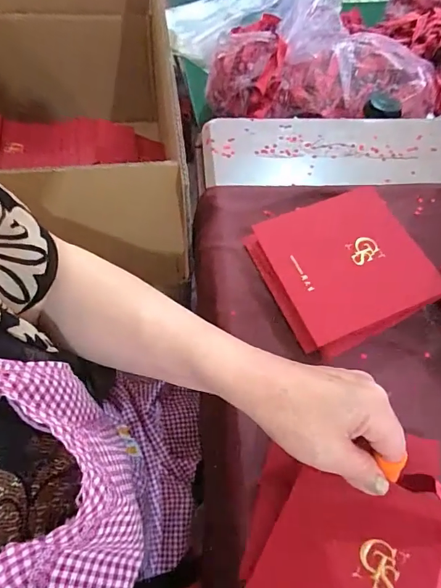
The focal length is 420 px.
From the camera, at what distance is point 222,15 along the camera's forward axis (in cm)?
109.2

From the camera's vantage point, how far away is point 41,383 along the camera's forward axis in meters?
0.236

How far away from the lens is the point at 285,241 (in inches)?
16.33

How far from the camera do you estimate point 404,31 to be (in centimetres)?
97.7

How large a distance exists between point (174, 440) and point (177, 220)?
0.270 m

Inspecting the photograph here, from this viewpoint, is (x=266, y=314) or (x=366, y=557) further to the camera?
(x=266, y=314)

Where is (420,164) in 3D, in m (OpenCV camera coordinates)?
(0.250, -0.160, 0.534)

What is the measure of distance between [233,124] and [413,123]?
9.47 inches

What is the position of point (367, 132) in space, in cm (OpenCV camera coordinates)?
(19.0, -20.6, 55.8)

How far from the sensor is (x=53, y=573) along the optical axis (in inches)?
8.55

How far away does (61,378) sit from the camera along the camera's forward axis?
261 millimetres

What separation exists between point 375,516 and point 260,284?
0.745 feet

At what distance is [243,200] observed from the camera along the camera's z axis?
0.491 metres

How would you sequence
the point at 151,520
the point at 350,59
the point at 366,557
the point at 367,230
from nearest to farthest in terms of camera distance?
the point at 366,557
the point at 367,230
the point at 151,520
the point at 350,59

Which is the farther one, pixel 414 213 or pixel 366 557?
pixel 414 213

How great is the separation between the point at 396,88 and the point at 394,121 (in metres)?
0.268

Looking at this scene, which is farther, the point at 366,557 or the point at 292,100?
the point at 292,100

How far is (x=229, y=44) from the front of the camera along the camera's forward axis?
0.848 m

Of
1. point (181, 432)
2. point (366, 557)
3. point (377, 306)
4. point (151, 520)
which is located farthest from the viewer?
point (181, 432)

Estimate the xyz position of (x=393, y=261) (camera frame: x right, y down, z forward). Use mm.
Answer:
(164, -30, 399)

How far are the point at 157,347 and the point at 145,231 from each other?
23.1cm

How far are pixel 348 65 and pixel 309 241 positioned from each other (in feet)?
1.629

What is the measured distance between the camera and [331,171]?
1.697 ft
